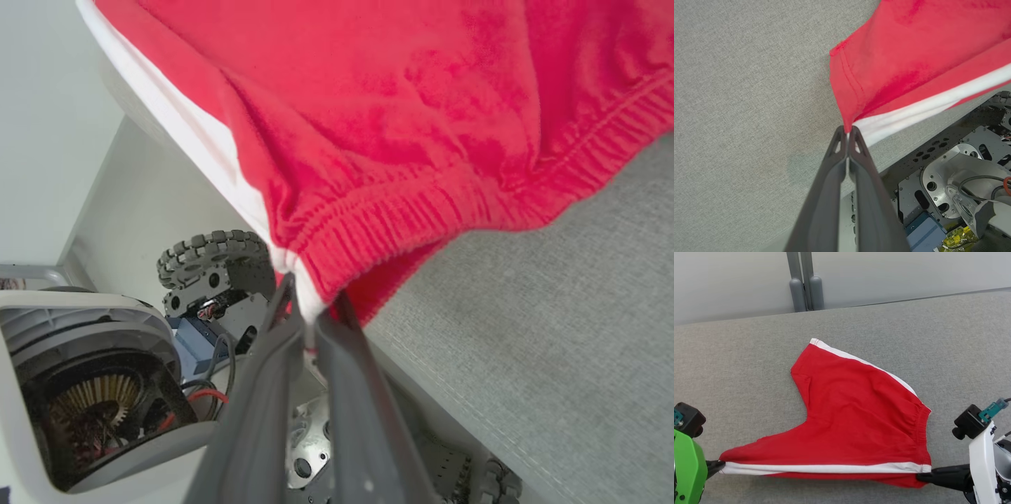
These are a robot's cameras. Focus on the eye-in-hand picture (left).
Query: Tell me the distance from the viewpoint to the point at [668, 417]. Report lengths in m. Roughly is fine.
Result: It's 0.15 m away.
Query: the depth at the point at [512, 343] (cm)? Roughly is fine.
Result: It's 17 cm away.
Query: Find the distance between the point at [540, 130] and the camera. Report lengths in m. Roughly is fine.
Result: It's roughly 0.15 m from the lens.
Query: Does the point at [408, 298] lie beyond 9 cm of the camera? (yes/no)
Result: Yes
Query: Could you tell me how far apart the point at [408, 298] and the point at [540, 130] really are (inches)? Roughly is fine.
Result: About 4 in apart.
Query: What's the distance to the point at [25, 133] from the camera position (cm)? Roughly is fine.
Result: Roughly 70 cm from the viewpoint.
